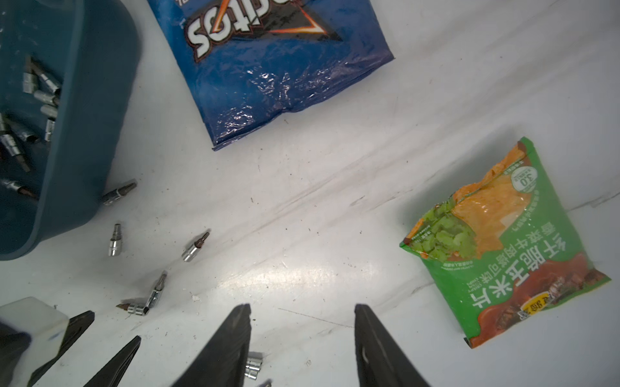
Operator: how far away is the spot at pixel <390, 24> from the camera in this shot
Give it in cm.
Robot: 19.1 centimeters
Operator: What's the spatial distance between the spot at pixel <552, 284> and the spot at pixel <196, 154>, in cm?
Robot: 34.4 centimeters
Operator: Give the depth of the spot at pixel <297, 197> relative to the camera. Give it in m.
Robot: 0.219 meters
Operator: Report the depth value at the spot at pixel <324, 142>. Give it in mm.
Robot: 210 millimeters
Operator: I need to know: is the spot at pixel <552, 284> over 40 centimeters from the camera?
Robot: no
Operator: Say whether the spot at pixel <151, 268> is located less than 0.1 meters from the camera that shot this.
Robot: no
